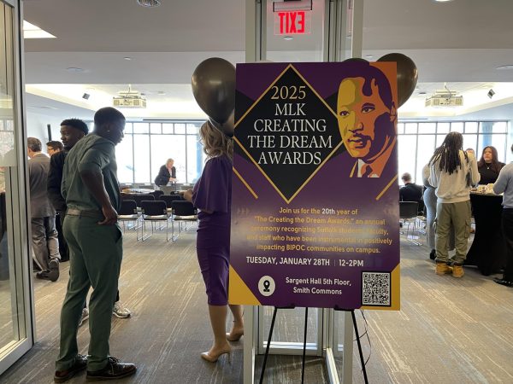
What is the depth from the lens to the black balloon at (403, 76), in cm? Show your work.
Opposite edges: (385, 54), (406, 101)
Physical size parallel to the image plane ≈ 24.4 cm
Apparent size = √((406 − 385)² + (101 − 54)²) = 51 px
Focal length ≈ 360 px
Depth = focal length × physical size ÷ apparent size = 360 × 24.4 ÷ 51 = 172.2 cm
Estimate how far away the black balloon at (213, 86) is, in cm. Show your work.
Opposite edges: (215, 57), (215, 123)
Physical size parallel to the image plane ≈ 32.0 cm
Apparent size = 123 − 57 = 66 px
Depth = focal length × physical size ÷ apparent size = 360 × 32.0 ÷ 66 = 174.5 cm
